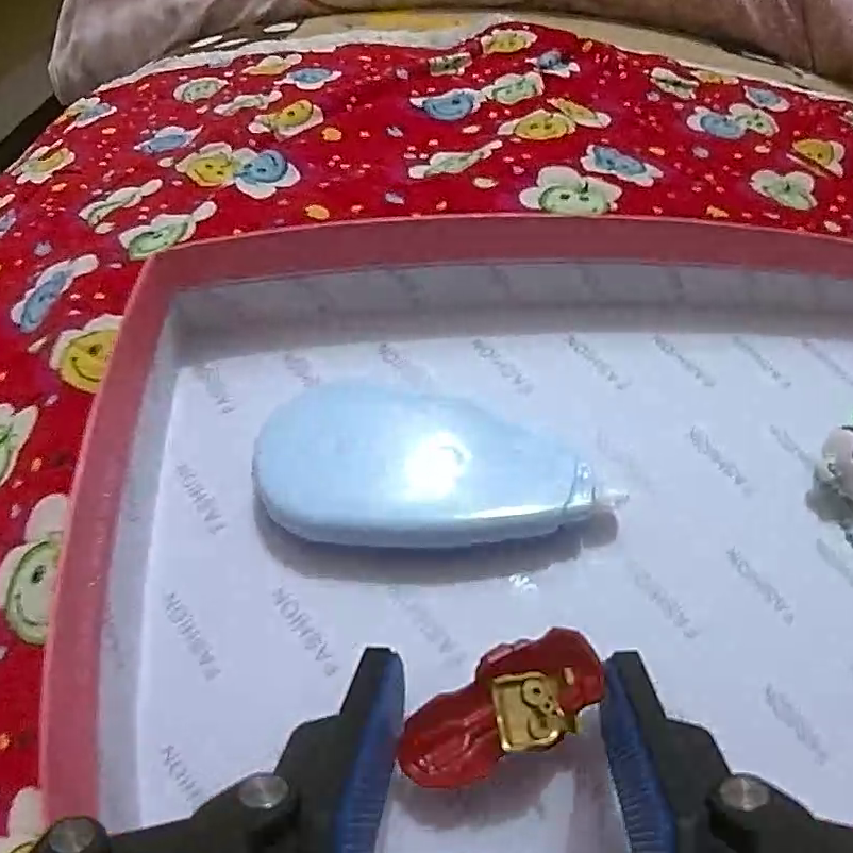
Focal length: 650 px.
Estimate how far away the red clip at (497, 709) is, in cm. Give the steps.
Actual size ≈ 1.7 cm
Edges: (477, 667), (518, 751)
Apparent size = √((518 − 477)² + (751 − 667)²) = 93 px
Depth = focal length × actual size / apparent size = 650 × 1.7 / 93 = 11.9 cm
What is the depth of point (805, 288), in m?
0.185
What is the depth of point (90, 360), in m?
0.164
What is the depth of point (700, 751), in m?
0.086
